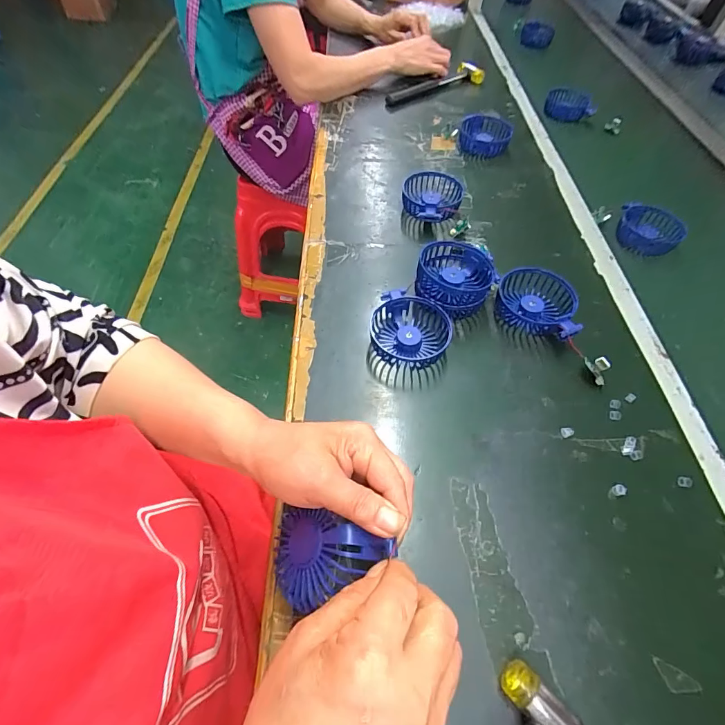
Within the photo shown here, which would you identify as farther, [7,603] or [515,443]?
[515,443]

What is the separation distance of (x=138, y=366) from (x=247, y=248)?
928 mm

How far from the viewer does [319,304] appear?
0.483 metres

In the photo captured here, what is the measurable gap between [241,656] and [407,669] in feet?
0.827

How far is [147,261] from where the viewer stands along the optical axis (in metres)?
1.423

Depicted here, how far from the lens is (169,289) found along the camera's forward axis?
1.404 metres

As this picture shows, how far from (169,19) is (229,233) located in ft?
4.999

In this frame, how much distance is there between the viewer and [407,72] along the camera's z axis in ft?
2.608

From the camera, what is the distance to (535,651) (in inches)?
11.69

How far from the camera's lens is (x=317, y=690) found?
0.171 metres

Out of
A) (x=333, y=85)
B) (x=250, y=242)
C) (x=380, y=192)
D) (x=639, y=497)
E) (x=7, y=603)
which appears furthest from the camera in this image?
(x=250, y=242)

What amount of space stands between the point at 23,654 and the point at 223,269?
1.433 metres

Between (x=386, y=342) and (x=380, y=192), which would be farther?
(x=380, y=192)

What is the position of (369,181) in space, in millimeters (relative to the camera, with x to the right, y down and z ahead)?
(10, -288, 628)

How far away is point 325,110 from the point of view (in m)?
0.751

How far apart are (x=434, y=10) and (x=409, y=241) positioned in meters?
0.809

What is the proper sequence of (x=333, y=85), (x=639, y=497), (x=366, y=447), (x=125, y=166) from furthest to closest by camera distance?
1. (x=125, y=166)
2. (x=333, y=85)
3. (x=639, y=497)
4. (x=366, y=447)

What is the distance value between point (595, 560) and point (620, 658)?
0.218ft

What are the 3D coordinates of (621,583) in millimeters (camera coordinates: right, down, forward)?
(211, 180, 321)

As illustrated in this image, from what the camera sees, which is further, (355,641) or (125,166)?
(125,166)

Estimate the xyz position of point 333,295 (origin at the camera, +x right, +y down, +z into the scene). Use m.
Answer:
(-0.036, -0.084, 0.494)

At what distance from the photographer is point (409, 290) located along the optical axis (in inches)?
18.18

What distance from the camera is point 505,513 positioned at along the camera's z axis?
1.161ft
